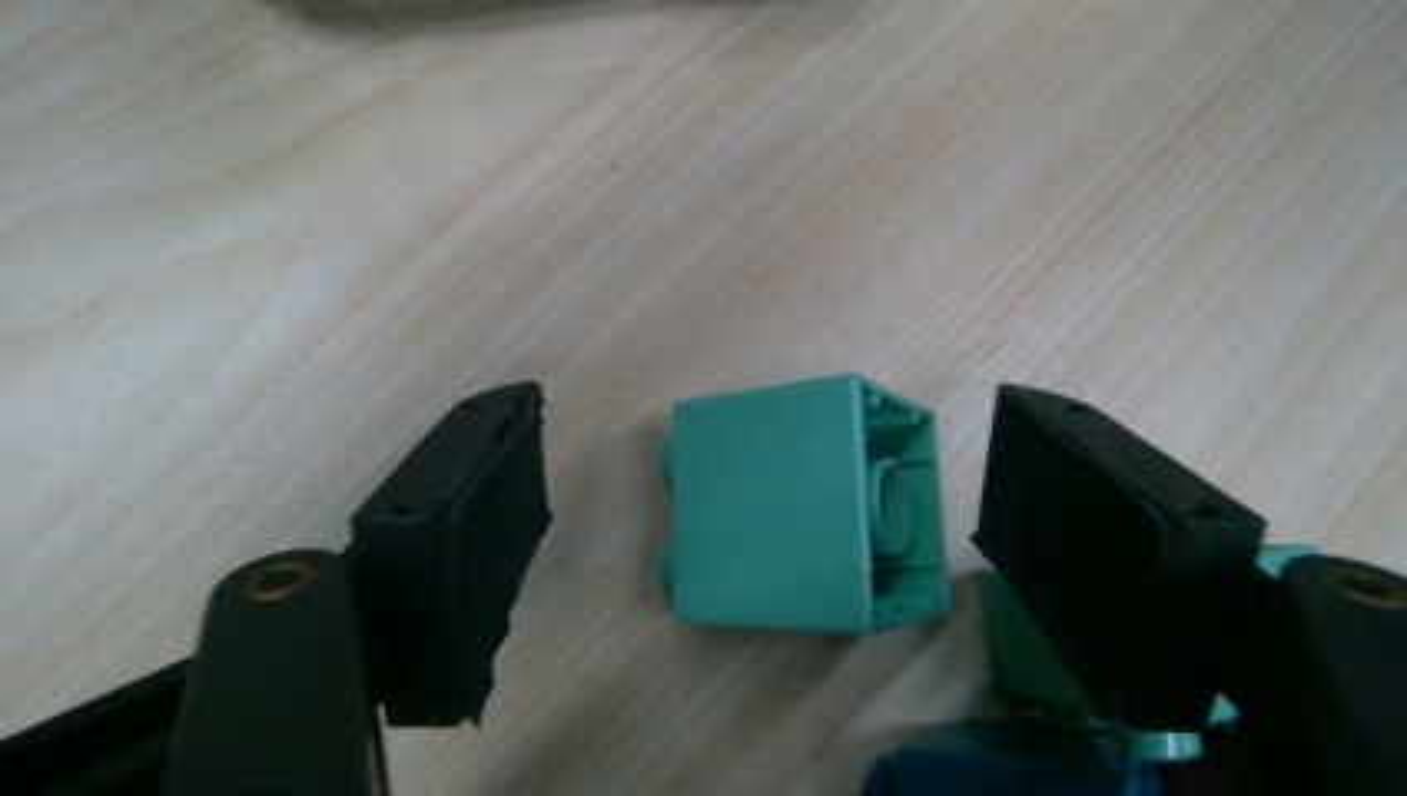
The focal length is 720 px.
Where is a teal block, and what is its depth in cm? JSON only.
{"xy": [798, 462], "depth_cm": 8.2}
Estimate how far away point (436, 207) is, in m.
0.122
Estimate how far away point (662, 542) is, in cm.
11.4
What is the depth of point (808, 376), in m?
0.123
